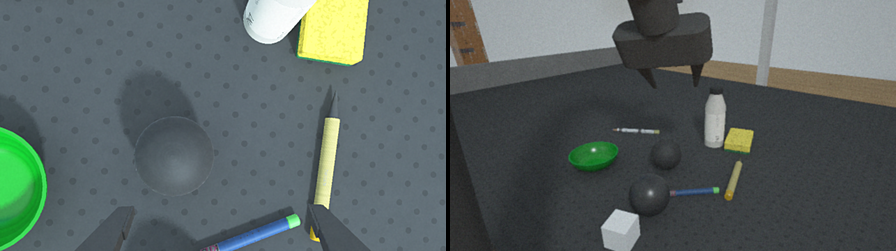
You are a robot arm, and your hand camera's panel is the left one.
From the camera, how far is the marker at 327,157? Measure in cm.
30.7 cm
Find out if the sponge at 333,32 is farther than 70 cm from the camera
no
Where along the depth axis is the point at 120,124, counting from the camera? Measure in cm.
30.3 cm
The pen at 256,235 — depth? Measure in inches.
11.8 in
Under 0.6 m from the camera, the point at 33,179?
yes
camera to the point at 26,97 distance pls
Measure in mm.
296 mm
